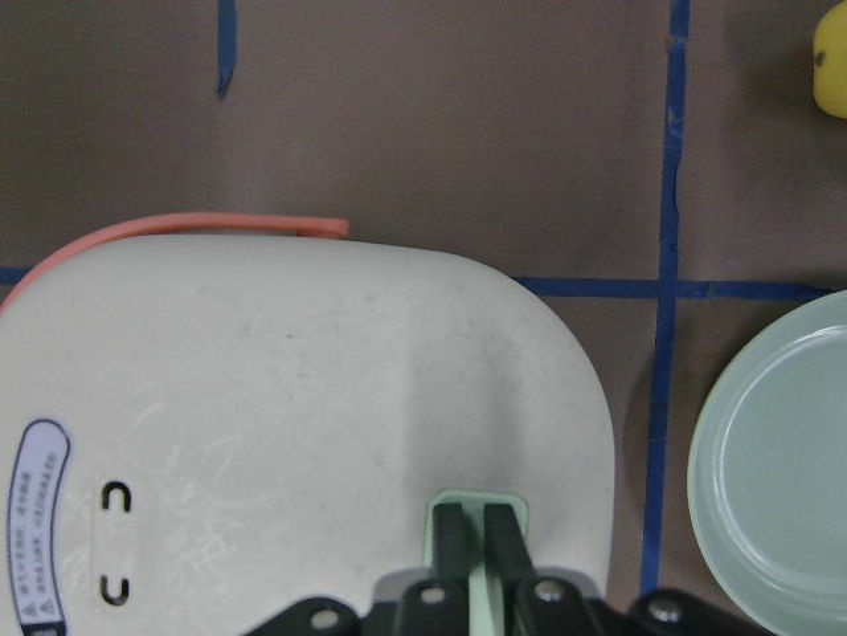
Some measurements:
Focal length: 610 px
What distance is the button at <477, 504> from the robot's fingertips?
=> approx. 1.1 cm
